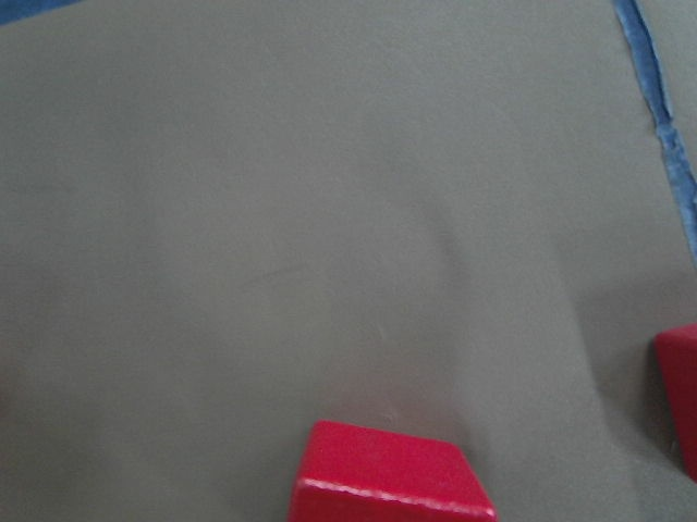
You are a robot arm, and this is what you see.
**Question:** Quick one: depth of pixel <543, 285>?
A: 16.9 centimetres B: 7.8 centimetres C: 79.8 centimetres D: 36.7 centimetres
**Answer:** A

**Question:** Find the distance between pixel <82, 26> and the camera.
A: 10.6 centimetres B: 17.5 centimetres
**Answer:** B

**Question:** What's the range from the camera to pixel <340, 467>?
A: 13.0 centimetres B: 24.0 centimetres C: 82.5 centimetres D: 44.5 centimetres
**Answer:** A

